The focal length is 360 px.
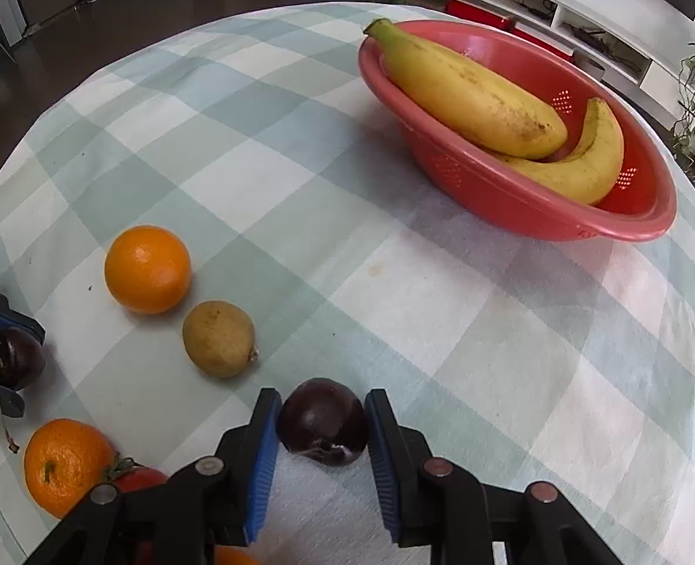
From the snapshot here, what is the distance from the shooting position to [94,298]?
5.51 inches

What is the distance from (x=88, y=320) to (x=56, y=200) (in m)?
0.11

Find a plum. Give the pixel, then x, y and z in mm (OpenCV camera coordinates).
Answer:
(323, 421), at (-7, 41, 101)

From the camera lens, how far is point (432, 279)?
15.6cm

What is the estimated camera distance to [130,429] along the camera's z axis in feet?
0.37

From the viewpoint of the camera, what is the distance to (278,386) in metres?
0.13

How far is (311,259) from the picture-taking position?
15.7 cm

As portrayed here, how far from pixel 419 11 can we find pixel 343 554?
1.732 feet

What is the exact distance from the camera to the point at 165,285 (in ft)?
0.41

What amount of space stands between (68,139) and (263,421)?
272 mm

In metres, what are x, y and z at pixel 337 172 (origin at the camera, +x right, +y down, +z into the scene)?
(-0.005, -0.059, 0.186)

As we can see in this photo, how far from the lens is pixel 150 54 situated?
271mm

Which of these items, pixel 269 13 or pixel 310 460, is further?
pixel 269 13

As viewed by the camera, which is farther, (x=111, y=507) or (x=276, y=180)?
(x=276, y=180)

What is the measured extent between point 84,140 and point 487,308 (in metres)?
0.29

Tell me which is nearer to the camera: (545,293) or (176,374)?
(176,374)

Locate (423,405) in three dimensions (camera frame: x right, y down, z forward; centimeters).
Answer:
(2.9, 4.6, 12.8)

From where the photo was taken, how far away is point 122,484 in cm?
8.0
